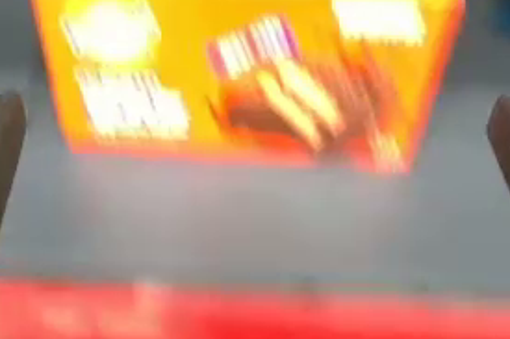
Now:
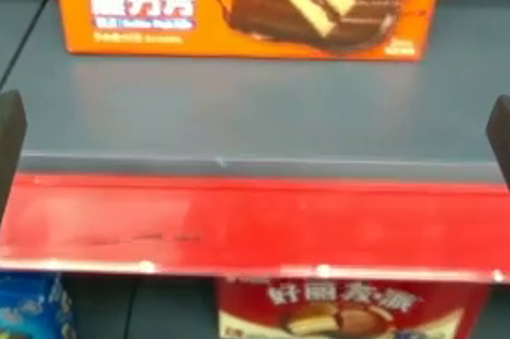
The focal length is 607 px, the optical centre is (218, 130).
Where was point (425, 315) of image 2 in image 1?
hidden
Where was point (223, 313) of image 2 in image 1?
hidden
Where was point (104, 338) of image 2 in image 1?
hidden
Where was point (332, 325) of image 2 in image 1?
out of view
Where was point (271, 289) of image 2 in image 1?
hidden
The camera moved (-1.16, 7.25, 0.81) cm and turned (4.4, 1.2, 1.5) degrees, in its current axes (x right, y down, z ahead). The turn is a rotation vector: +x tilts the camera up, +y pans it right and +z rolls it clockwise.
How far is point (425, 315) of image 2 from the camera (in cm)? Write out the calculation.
Same point in image 1: hidden, so can't triangulate
Estimated depth ≈ 61.3 cm
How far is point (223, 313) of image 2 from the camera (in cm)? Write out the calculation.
Same point in image 1: hidden, so can't triangulate
Estimated depth ≈ 63.3 cm
